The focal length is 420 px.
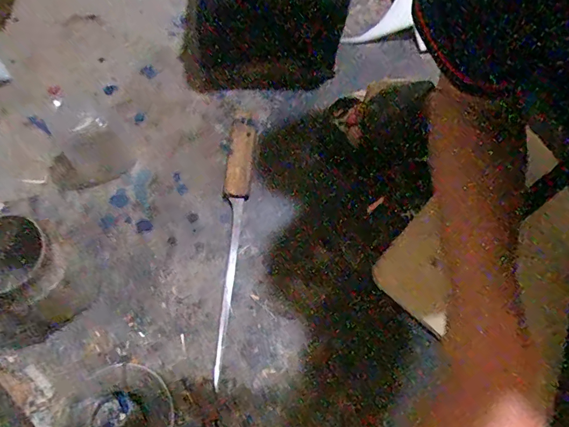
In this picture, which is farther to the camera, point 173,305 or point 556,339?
point 173,305

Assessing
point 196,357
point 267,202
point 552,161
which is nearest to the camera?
point 552,161

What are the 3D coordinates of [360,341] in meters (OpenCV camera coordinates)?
(0.088, 0.149, 0.492)

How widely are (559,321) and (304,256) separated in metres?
0.285

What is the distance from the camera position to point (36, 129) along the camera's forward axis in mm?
620

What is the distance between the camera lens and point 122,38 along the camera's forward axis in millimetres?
617

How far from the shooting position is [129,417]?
0.445m

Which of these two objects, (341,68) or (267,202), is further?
(341,68)

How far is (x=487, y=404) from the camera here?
17.49 inches

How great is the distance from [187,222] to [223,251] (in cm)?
6.0

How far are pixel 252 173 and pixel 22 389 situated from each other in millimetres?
360

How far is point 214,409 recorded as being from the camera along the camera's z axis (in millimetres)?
456

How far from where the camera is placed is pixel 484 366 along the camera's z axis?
1.502 ft

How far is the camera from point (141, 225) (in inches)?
20.86

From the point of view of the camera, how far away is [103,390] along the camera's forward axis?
1.494ft

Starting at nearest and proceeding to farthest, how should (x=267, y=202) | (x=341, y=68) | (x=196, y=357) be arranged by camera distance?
(x=196, y=357) → (x=267, y=202) → (x=341, y=68)

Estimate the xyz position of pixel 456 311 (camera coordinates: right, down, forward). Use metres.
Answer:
(0.196, 0.111, 0.480)

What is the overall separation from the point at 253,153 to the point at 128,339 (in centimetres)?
28.4

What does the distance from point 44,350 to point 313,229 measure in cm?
34.7

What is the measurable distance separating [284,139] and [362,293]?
238 millimetres

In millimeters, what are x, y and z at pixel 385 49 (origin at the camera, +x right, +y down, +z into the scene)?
(161, -262, 670)

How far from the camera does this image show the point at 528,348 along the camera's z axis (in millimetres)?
445

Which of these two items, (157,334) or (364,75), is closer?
(157,334)
